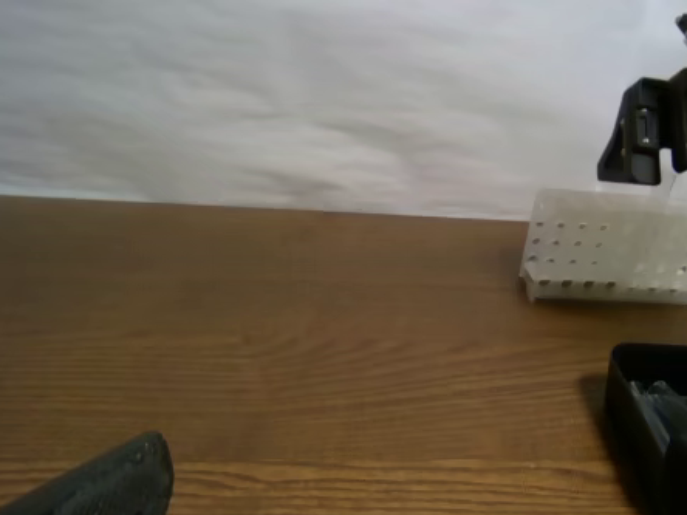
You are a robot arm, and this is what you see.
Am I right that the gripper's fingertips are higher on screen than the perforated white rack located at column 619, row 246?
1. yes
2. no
2
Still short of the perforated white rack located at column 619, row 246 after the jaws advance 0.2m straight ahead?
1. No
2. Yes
2
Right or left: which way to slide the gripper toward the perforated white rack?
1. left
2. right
2
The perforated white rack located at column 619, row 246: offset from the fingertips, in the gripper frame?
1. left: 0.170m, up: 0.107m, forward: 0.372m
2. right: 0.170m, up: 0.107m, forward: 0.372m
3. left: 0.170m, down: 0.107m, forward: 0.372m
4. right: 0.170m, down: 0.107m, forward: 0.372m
4
